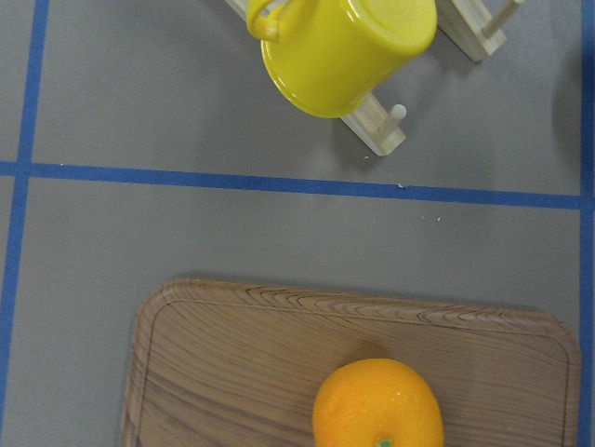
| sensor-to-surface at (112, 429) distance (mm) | 292 |
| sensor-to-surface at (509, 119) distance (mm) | 315 |
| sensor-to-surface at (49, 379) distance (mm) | 294 |
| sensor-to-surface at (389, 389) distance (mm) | 239 |
